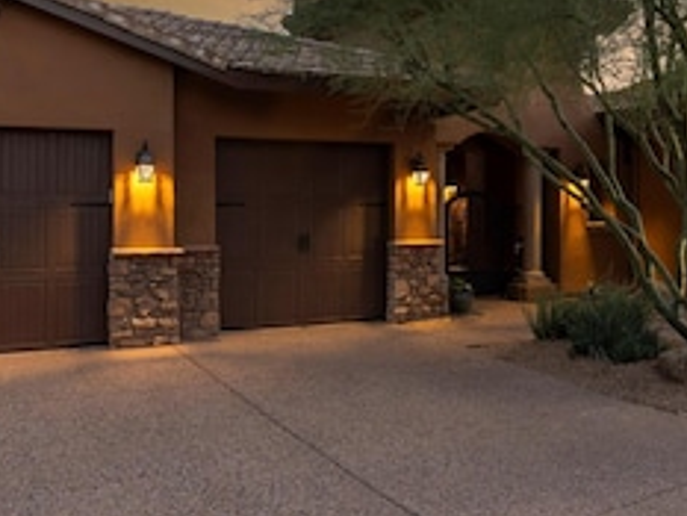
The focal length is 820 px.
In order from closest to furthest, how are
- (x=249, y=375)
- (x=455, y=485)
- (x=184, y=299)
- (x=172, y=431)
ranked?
(x=455, y=485), (x=172, y=431), (x=249, y=375), (x=184, y=299)

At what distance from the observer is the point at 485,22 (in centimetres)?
731

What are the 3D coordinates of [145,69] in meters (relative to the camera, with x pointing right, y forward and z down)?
(-2.29, 9.97, -2.28)

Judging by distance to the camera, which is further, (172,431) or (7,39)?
(7,39)

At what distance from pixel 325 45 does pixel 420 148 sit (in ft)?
7.09

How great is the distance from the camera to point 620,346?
8252mm

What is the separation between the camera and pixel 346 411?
7.02 m

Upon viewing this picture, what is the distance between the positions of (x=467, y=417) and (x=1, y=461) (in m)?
3.38

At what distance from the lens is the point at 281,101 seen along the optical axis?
11.1m

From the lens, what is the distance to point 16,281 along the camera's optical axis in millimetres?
9859

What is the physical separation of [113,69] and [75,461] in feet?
17.8

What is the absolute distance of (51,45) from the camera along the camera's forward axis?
9.59m

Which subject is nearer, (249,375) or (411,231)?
(249,375)

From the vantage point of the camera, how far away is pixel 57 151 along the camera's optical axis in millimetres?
9862

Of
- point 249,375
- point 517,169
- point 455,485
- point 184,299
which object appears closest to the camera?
point 455,485

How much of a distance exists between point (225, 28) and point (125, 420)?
7.70 metres

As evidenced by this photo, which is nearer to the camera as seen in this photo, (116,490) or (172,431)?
(116,490)

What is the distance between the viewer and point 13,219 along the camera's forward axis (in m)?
9.77

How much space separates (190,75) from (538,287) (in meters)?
7.04

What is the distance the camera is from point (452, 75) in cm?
831

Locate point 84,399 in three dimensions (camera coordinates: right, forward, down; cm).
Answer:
(-222, 764, 120)

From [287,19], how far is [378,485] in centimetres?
597

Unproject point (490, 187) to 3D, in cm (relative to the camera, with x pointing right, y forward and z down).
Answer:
(280, 1502, -135)
